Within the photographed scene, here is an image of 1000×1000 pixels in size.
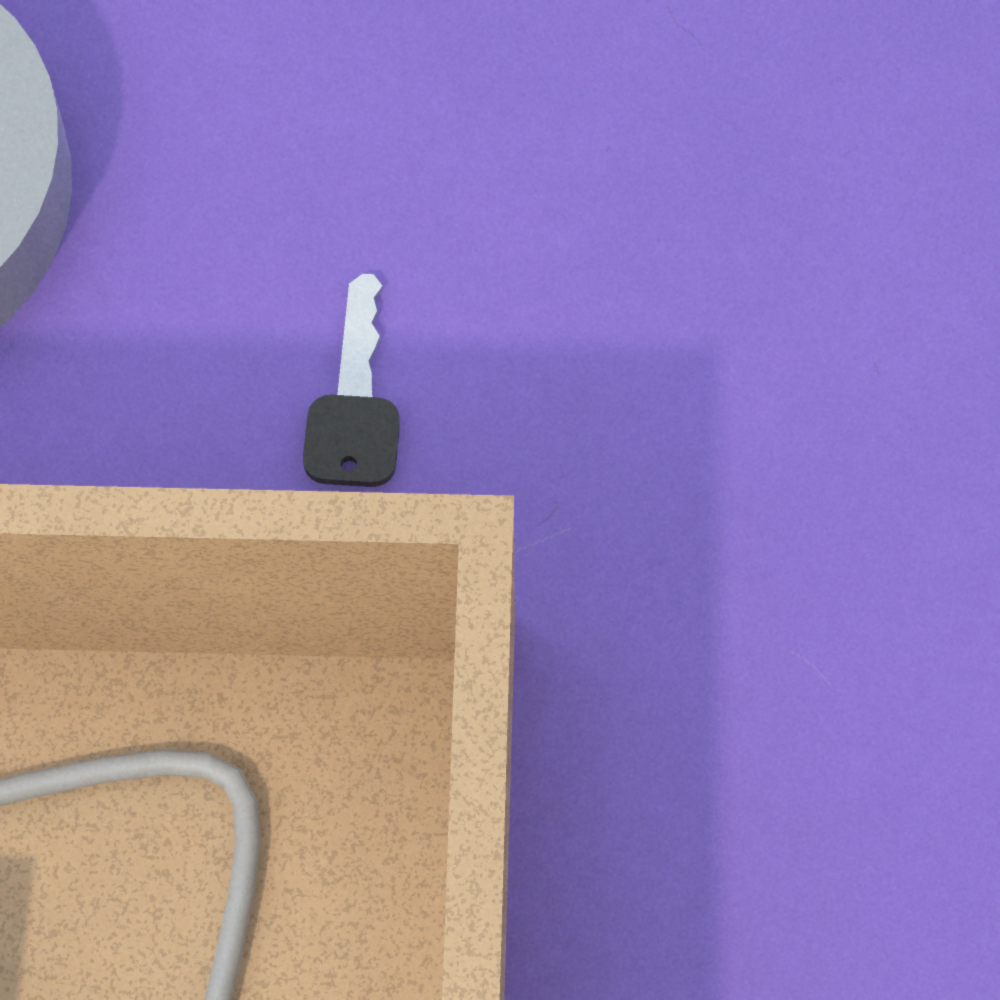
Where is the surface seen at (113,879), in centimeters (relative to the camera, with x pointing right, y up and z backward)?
(-8.8, -8.6, -65.5)

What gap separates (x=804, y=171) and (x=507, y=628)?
185mm

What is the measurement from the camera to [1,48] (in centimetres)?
71.7

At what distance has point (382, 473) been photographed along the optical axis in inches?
27.31

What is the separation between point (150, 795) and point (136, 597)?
0.164 feet

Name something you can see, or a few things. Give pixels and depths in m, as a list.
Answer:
- key [354,407]: 0.701 m

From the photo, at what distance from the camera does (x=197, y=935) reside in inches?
25.58

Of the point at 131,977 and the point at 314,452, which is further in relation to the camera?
the point at 314,452

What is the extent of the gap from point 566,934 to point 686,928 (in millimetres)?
27

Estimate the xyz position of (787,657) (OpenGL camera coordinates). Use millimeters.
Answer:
(68, -37, -678)

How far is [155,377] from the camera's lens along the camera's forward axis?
708 millimetres

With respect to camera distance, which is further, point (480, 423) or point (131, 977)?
point (480, 423)

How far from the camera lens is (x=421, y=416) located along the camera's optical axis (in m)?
0.703

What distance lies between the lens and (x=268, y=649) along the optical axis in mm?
672

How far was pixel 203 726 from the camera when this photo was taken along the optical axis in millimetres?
669

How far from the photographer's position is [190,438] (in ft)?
2.301

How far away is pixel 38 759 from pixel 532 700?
4.55 inches

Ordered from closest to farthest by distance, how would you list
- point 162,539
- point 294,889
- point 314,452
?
point 162,539 < point 294,889 < point 314,452
